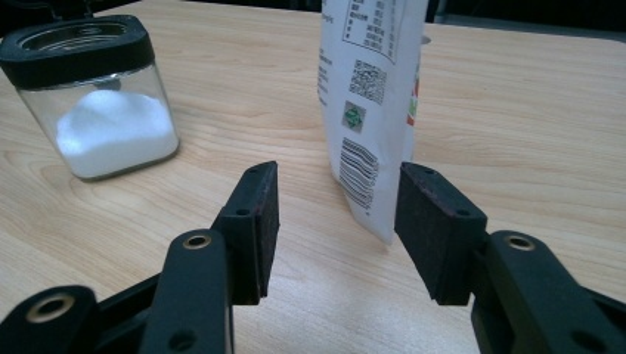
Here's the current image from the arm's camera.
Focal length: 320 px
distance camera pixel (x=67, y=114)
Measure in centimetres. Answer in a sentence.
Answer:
Its depth is about 17.8 centimeters.
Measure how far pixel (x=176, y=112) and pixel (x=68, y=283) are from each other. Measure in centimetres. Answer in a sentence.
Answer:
They're about 16.7 centimeters apart.
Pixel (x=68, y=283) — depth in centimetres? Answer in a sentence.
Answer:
That's 15.4 centimeters.
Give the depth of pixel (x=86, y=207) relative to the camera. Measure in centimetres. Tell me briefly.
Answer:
Estimated at 19.1 centimeters.
